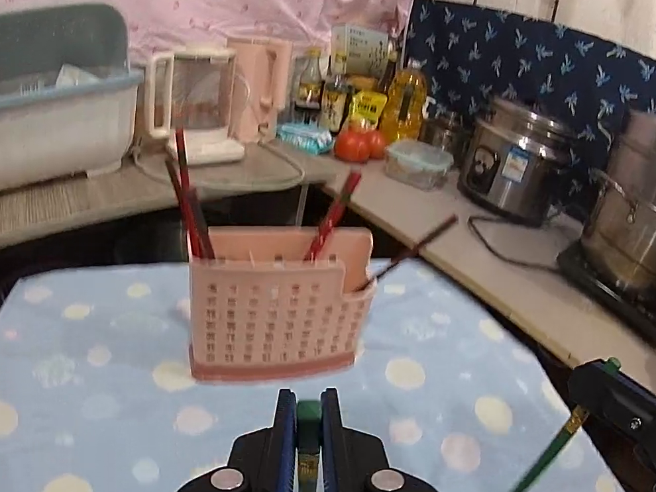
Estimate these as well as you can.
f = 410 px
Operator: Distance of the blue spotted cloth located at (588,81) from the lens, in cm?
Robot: ~76.0 cm.
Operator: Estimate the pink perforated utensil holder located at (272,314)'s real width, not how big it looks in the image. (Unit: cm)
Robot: ~17.8 cm.
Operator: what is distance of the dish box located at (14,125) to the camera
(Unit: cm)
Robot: ~46.1 cm.
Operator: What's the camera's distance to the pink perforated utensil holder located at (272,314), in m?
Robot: ~0.381 m.
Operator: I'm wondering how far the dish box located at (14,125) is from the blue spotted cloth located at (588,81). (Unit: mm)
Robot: ~1242 mm.
